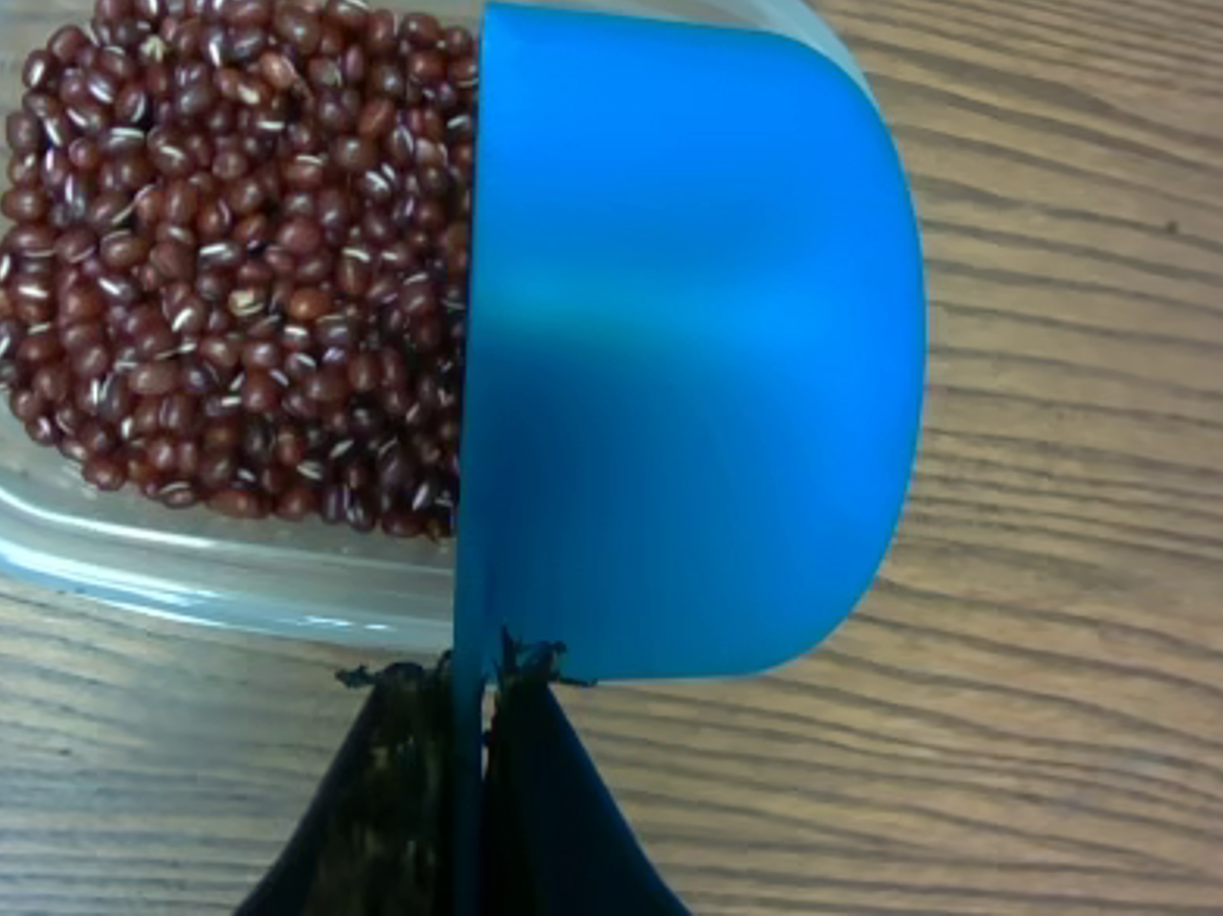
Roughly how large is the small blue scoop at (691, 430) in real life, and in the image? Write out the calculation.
Physical size ≈ 6.7 cm
Endpoints: (679, 675), (712, 29)
Size in pixels = √((712 − 679)² + (675 − 29)²) = 647 px
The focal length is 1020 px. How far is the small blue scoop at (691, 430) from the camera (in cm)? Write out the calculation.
Depth = focal length × physical size / size in pixels = 1020 × 6.7 / 647 = 10.6 cm
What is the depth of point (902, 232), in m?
0.100
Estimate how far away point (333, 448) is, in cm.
17.6
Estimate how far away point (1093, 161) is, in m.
0.252
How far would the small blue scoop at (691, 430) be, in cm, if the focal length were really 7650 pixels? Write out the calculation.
Depth = focal length × physical size / size in pixels = 7650 × 6.7 / 647 = 79.2 cm
